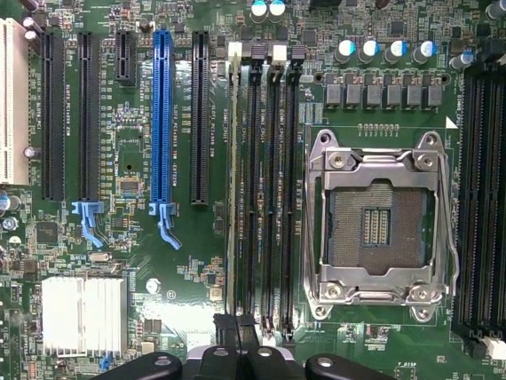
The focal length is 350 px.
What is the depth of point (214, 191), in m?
0.193
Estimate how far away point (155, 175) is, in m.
0.186
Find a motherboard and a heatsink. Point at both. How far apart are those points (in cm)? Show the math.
Motherboard: at (286, 163), depth ~ 18.9 cm
Heatsink: at (84, 311), depth ~ 18.8 cm
Difference in the image plane ~ 13.5 cm
Depth difference = 18.9 - 18.8 = 0.1 cm
Straight-line distance = sqrt(difference in the image plane**2 + depth difference**2) = sqrt(13.5**2 + 0.1**2) = 13.5 cm
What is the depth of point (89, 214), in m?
0.185
